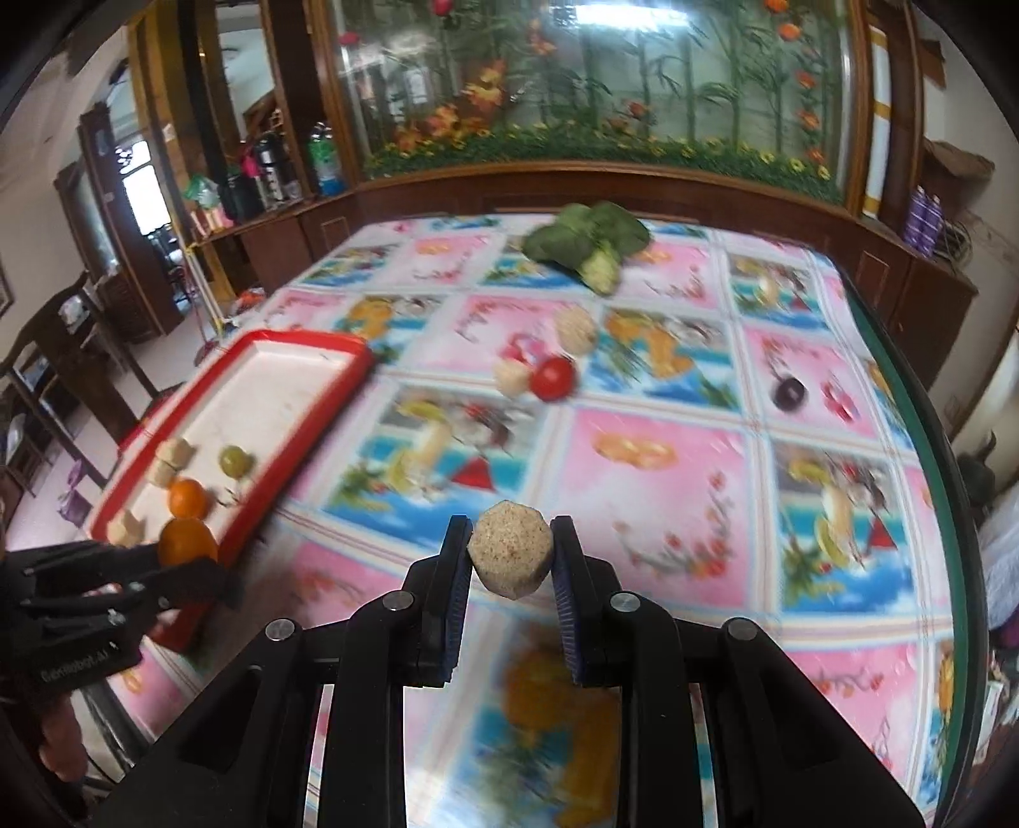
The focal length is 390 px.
Would a ruler show the red tomato at <553, 381> as wider than 5.4 cm? Write 1 for yes and 0 for no. -> 0
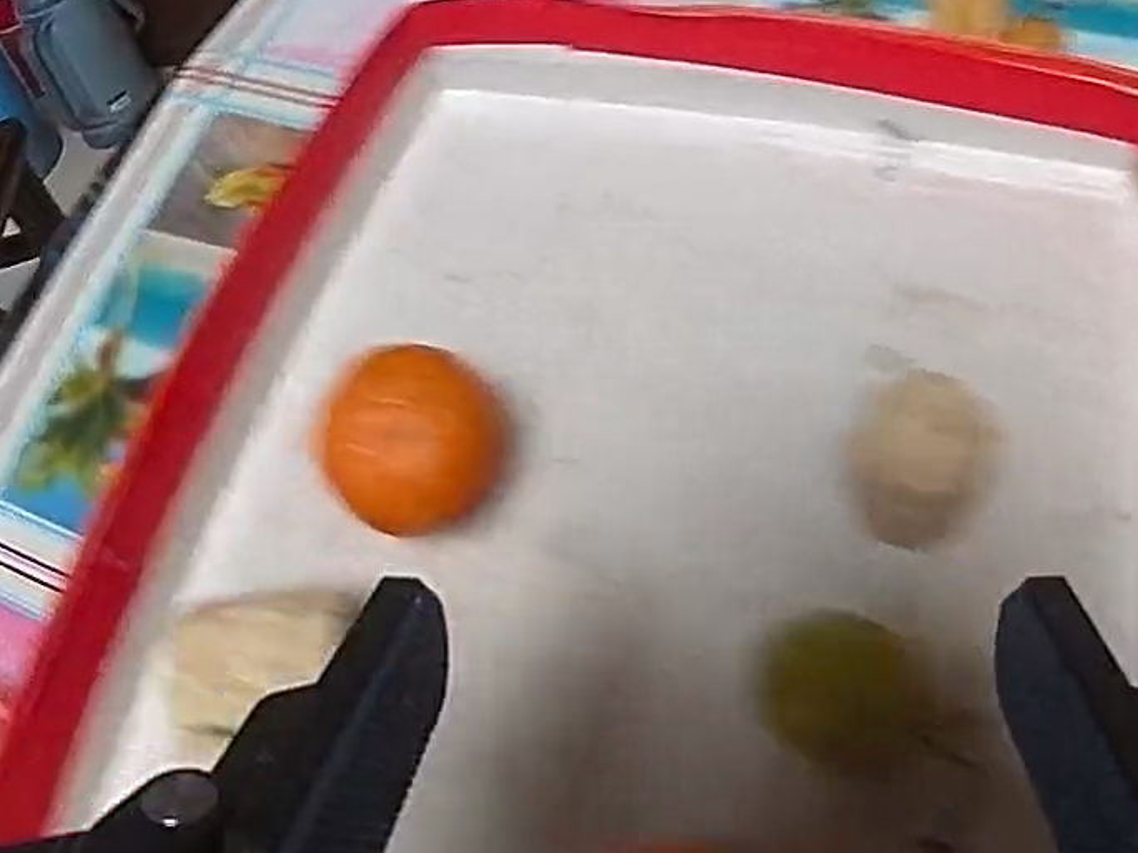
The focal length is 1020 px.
Would a ruler show the orange fruit at <413, 439> as wider than 7 cm? Write 1 for yes and 0 for no. -> 0
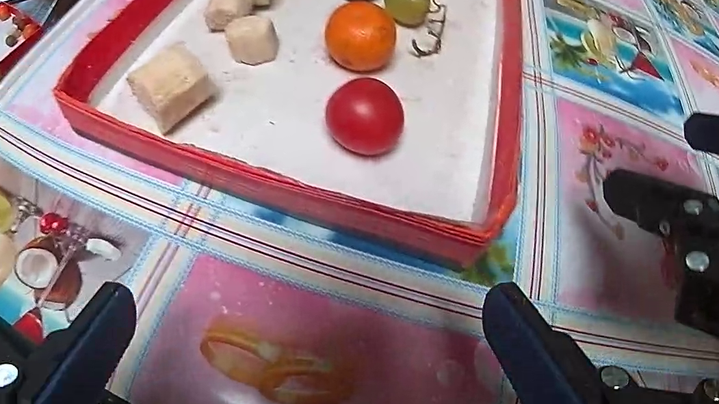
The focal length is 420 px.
Would a ruler show the tomato at <365, 117> as wider than 2 cm? Write 1 for yes and 0 for no. -> 1
